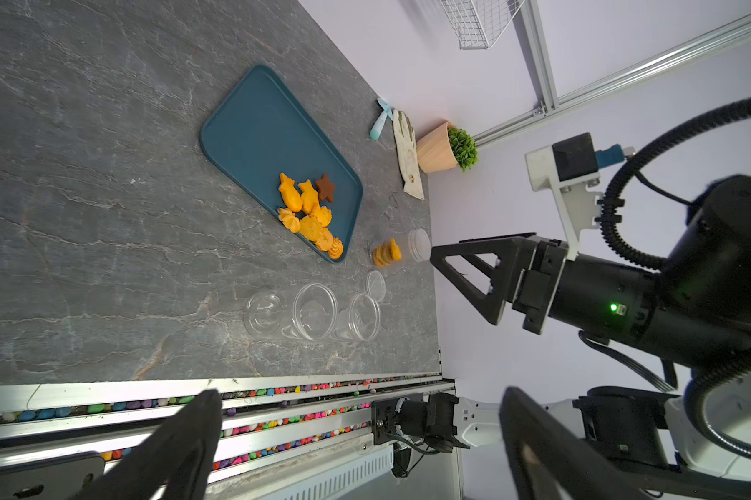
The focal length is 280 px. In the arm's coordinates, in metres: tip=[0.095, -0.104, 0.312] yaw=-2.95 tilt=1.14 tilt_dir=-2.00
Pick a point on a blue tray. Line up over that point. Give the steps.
Blue tray: pixel (263, 138)
Spot straight below the gripper: (110, 376)
Offset right in the picture ≈ 0.111 m
Offset up in the picture ≈ 0.327 m
Picture right, in the arm's axes = (cos(yaw), sin(yaw)) = (cos(-2.95), sin(-2.95)) = (-0.982, -0.190)
Picture up, in the arm's axes = (-sin(yaw), cos(yaw)) = (0.190, -0.982)
Move = offset right × picture right + offset up × picture up = 0.111 × (-0.982, -0.190) + 0.327 × (0.190, -0.982) = (-0.047, -0.342) m
Target = tip + move = (0.095, -0.104) + (-0.047, -0.342) = (0.048, -0.446) m
Distance to move = √((-0.047)² + (-0.342)²) = 0.345 m
Lined up to begin with (within 0.02 m)? 0.345 ≥ 0.02, so no
